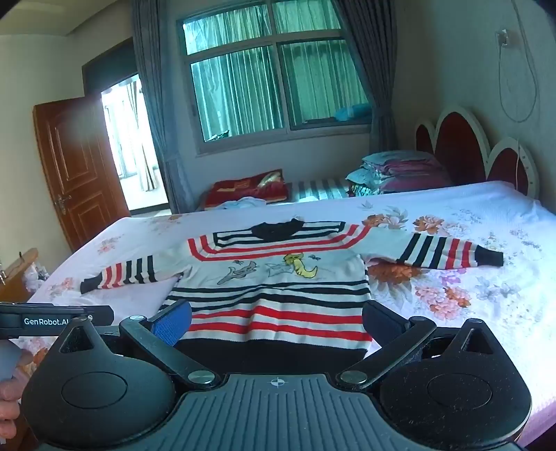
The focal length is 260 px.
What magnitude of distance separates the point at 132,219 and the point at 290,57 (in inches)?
79.21

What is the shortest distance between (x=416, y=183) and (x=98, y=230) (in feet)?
9.226

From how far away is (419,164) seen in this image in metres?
1.256

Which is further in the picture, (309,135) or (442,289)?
(309,135)

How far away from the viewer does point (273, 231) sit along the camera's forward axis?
0.763 metres

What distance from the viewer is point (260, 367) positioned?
0.359 meters

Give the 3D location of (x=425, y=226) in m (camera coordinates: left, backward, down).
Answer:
(-0.427, -0.652, -0.040)

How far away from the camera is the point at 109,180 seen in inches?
95.35

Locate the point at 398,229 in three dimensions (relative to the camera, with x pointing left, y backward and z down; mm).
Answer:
(-338, -666, -30)

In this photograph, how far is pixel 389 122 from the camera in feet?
6.181

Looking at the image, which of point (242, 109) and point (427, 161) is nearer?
point (427, 161)

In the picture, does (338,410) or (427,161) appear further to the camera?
(427,161)

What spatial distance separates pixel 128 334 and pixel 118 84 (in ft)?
9.768

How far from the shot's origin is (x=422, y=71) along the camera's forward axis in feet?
5.077

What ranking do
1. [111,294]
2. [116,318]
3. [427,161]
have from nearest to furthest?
[116,318]
[111,294]
[427,161]

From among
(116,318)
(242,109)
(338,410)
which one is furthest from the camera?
(242,109)

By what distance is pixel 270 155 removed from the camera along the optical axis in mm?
2183

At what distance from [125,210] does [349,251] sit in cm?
285.0

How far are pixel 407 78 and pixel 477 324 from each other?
2.398 meters

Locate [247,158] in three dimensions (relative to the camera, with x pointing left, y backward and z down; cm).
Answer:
(25.9, -220.6, -72.1)

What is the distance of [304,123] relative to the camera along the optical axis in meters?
2.195

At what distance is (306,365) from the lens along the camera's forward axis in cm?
35.0

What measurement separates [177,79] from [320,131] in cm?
139.6
